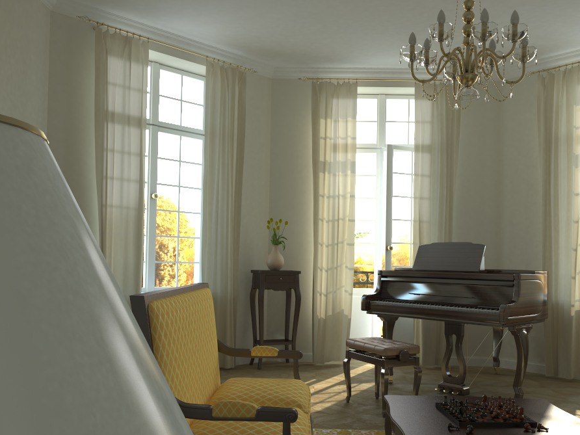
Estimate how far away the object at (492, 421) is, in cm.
278.2
